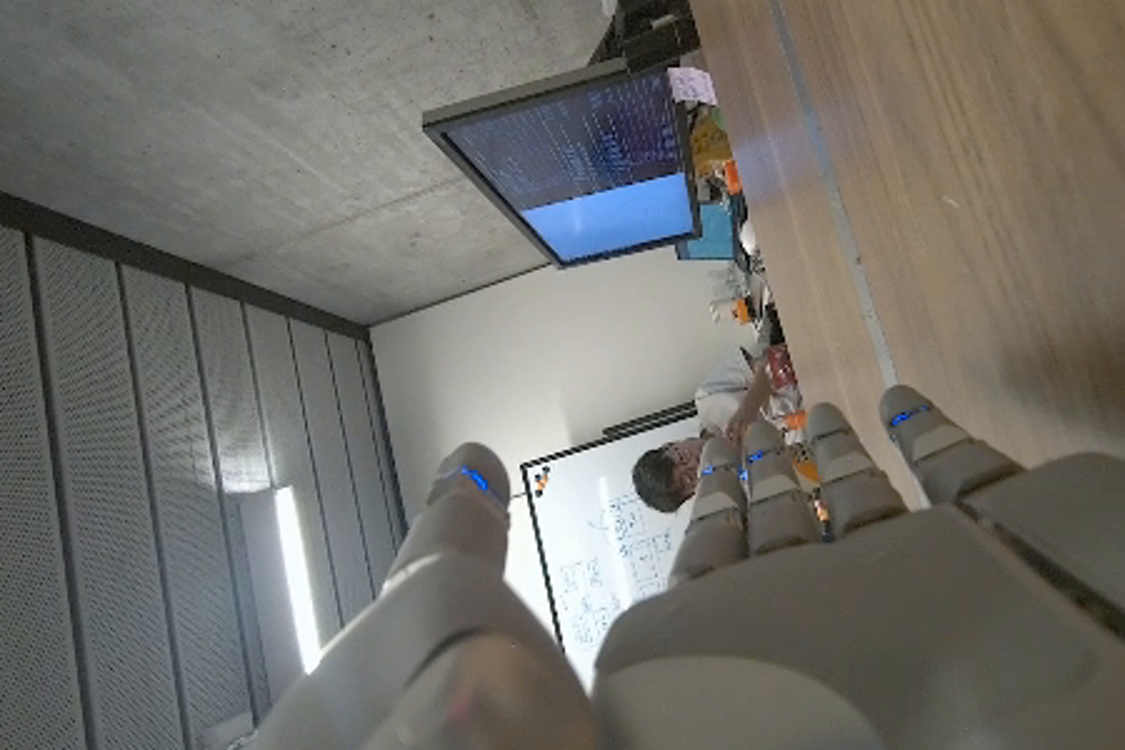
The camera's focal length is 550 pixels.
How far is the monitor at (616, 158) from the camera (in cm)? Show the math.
Physical size ≈ 36.0 cm
Edges: (489, 195), (686, 138)
Size in pixels = √((686 - 489)² + (195 - 138)²) = 205 px
Depth = focal length · physical size / size in pixels = 550 · 36.0 / 205 = 96.6 cm
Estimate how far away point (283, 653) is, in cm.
163.9
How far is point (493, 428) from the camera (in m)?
2.391
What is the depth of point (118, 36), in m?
1.037
